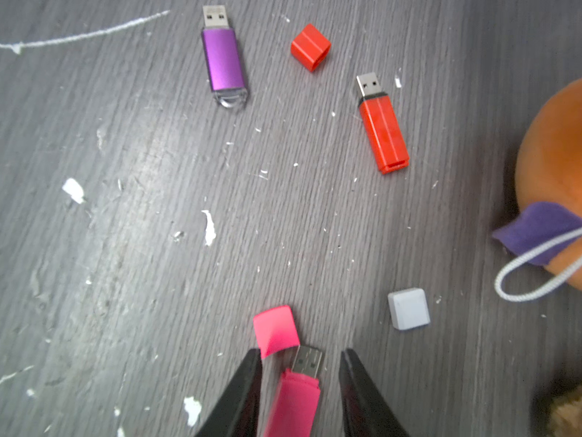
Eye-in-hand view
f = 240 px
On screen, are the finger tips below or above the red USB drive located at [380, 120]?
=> below
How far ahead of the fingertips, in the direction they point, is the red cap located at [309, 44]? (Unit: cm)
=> 9.7 centimeters
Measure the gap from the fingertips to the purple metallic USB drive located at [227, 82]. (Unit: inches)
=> 4.9 inches
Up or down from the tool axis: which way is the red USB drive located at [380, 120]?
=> up
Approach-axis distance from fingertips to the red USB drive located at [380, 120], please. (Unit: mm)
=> 80 millimeters
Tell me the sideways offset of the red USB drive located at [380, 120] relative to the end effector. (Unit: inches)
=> 1.6 inches to the right
